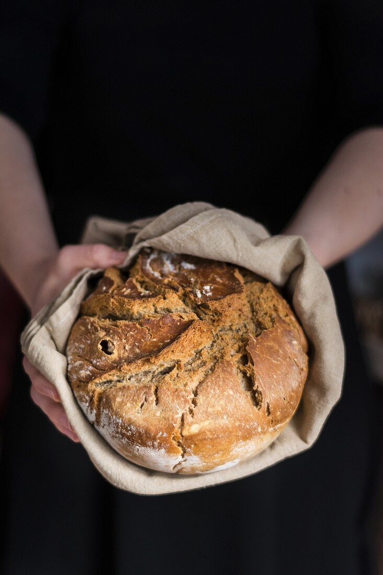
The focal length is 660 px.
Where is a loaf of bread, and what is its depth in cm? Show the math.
Pixel: (186, 362)
Endpoints: (70, 336), (303, 386)
Size in the image = √((303 − 70)² + (386 − 336)²) = 238 px
True size ≈ 19.1 cm
Distance from the camera = focal length × true size / size in the image = 660 × 19.1 / 238 = 53.0 cm
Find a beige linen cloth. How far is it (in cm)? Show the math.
Pixel: (212, 245)
Endpoints: (37, 367), (332, 300)
Size in the image = √((332 − 37)² + (367 − 300)²) = 303 px
True size ≈ 26.0 cm
Distance from the camera = focal length × true size / size in the image = 660 × 26.0 / 303 = 56.6 cm
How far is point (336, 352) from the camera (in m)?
0.576
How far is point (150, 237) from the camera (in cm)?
58.6
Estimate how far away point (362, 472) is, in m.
0.720
